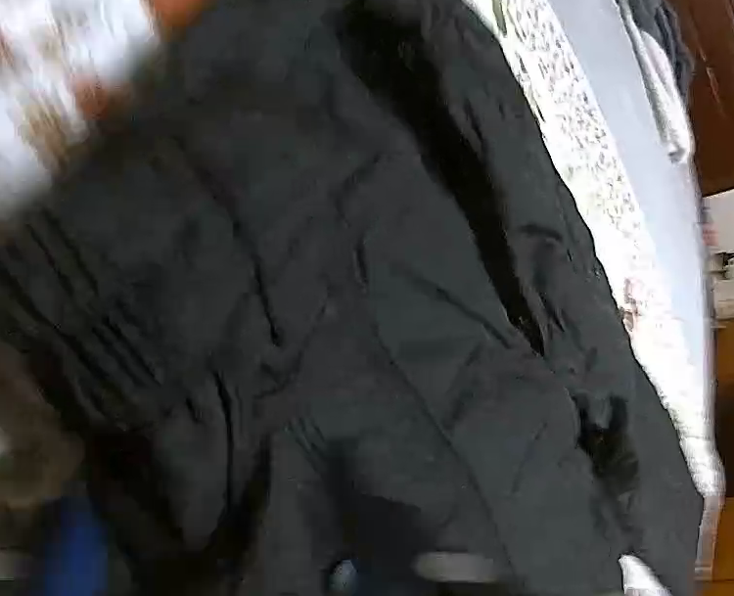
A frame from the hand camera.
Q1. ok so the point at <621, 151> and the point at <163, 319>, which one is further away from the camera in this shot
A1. Checking the point at <621, 151> against the point at <163, 319>, the farther from the camera turns out to be the point at <621, 151>.

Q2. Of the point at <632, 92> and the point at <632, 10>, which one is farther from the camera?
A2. Of the point at <632, 10> and the point at <632, 92>, the more remote from the camera is the point at <632, 10>.

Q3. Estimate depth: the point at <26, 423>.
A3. As far as I can tell, the point at <26, 423> is 10.5cm from the camera.

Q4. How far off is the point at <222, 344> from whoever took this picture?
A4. The camera's distance to the point at <222, 344> comes out to 12.9cm.

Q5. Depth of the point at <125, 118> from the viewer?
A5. From the viewpoint of this photo, the point at <125, 118> is 12.7cm away.

